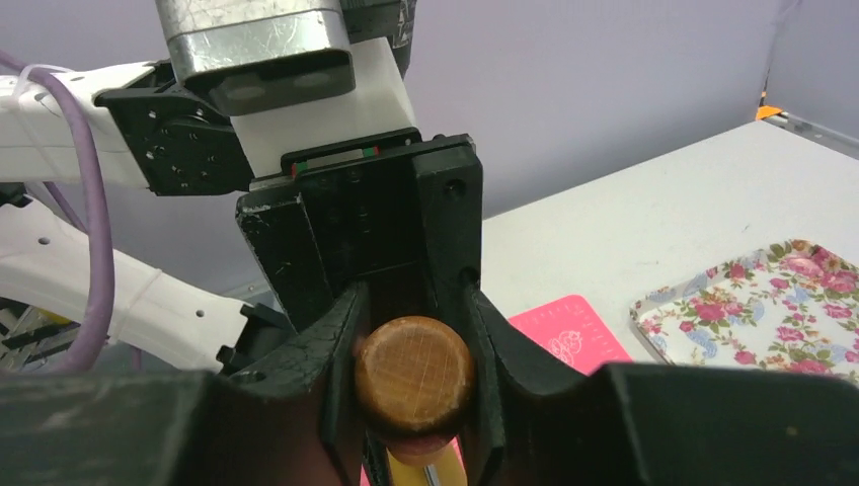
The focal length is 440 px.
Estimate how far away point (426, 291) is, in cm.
17.7
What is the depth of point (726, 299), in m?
0.450
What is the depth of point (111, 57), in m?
0.477
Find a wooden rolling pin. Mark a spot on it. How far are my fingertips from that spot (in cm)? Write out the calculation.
Where the fingertips would meet: pixel (417, 296), depth ≈ 14.9 cm
Wooden rolling pin: pixel (415, 363), depth ≈ 9.3 cm
Forward = object depth - fingertip depth = 9.3 - 14.9 = -5.6 cm
Right of the fingertips ≈ 0.1 cm
Down from the fingertips ≈ 0.8 cm
Total distance = √(forward² + right² + down²) = √((-5.6)² + 0.1² + 0.8²) = 5.7 cm
